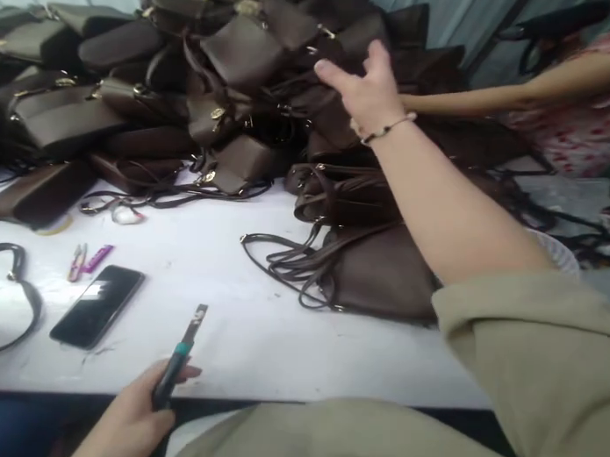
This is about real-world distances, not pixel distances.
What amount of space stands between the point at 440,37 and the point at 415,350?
5.238 feet

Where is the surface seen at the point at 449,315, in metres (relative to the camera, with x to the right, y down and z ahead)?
(0.122, 0.099, 0.289)

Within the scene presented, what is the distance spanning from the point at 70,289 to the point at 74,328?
9.2 centimetres

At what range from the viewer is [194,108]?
0.611 metres

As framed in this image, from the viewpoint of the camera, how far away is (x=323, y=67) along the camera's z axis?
0.284 m

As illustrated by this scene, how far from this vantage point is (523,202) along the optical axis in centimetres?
66.7

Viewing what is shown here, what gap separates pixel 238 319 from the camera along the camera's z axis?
489mm

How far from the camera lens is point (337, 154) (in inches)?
22.37

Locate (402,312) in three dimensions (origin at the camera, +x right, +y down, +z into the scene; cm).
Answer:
(14.4, 16.9, 49.8)

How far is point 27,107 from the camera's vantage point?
0.495 metres

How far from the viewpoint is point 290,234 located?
0.613 m

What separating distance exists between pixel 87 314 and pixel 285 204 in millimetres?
465

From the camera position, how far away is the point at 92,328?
0.429m

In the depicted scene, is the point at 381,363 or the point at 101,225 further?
the point at 101,225

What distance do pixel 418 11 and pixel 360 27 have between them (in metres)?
0.400

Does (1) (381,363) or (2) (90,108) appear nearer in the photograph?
(1) (381,363)

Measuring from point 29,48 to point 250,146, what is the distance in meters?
0.635

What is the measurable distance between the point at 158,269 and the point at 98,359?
7.53 inches

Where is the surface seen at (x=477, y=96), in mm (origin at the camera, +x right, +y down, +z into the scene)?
(358, -374, 612)

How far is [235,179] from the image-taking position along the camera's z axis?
624 mm
